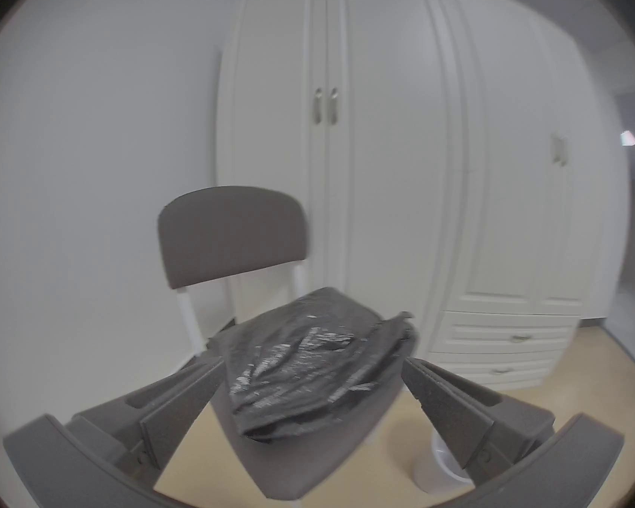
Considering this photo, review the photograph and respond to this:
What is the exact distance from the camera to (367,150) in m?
0.499

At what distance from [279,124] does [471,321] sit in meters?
0.903

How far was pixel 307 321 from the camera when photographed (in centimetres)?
41.1

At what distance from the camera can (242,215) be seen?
1.399 ft

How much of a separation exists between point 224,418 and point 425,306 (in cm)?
62.2

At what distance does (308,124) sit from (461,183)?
1.527 feet

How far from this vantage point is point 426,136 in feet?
1.472

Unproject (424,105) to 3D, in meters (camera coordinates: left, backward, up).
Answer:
(-0.296, -0.424, 0.416)

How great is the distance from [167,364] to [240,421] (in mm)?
773

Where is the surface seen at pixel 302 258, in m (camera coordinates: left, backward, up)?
(0.045, -0.584, -0.013)

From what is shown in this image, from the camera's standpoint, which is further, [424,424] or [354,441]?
[424,424]

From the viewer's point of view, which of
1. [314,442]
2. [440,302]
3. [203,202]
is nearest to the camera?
[314,442]

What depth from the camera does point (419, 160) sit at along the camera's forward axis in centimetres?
47.1

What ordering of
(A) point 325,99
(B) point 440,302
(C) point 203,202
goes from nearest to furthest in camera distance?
1. (C) point 203,202
2. (A) point 325,99
3. (B) point 440,302

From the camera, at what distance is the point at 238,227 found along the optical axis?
0.423m

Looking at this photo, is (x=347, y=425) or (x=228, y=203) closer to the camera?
(x=347, y=425)

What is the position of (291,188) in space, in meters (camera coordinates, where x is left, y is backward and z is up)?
(0.079, -0.580, 0.200)

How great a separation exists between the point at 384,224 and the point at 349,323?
29.8cm

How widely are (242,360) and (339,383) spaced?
0.187m

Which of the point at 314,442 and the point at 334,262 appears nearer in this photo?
the point at 314,442

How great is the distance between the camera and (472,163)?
43.3 centimetres

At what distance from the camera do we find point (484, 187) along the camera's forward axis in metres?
0.440

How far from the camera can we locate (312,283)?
2.140 ft
